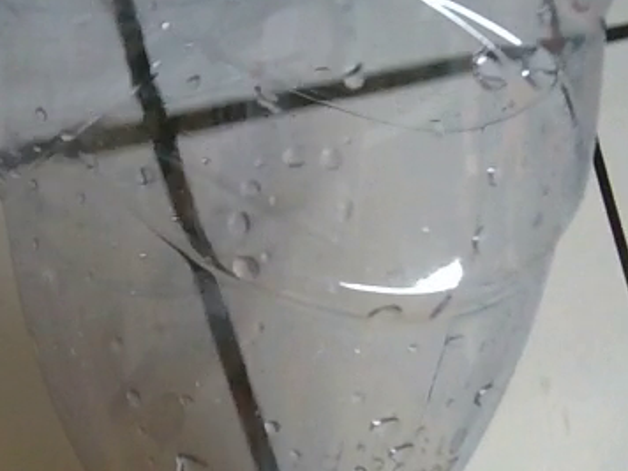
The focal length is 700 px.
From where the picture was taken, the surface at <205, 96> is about 0.12 m away.
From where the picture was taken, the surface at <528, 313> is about 0.15 m away.
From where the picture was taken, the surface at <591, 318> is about 0.16 m away.
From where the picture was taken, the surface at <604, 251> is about 0.16 m away.
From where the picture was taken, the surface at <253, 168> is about 0.13 m away.
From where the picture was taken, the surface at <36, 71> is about 0.11 m away.
